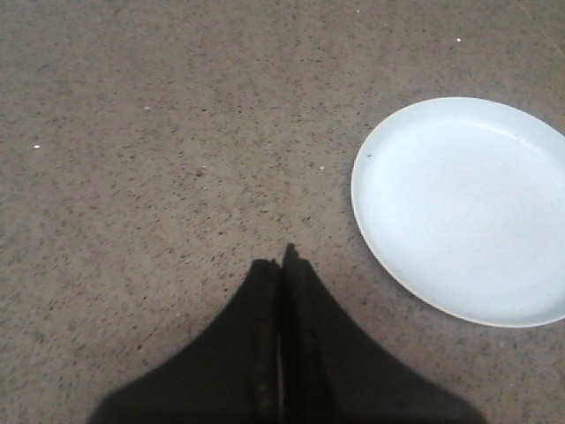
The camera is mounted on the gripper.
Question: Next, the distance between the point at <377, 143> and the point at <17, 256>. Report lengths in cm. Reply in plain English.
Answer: In the real scene, the point at <377, 143> and the point at <17, 256> are separated by 28.1 cm, point to point.

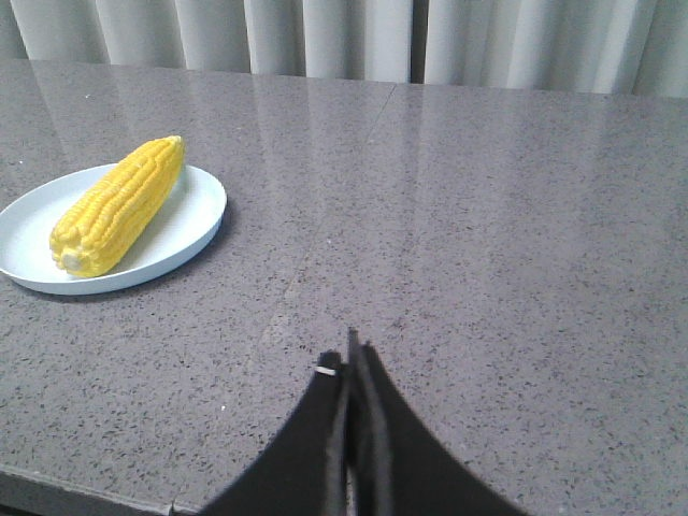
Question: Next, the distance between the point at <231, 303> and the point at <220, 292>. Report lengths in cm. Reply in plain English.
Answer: In the real scene, the point at <231, 303> and the point at <220, 292> are separated by 1.5 cm, point to point.

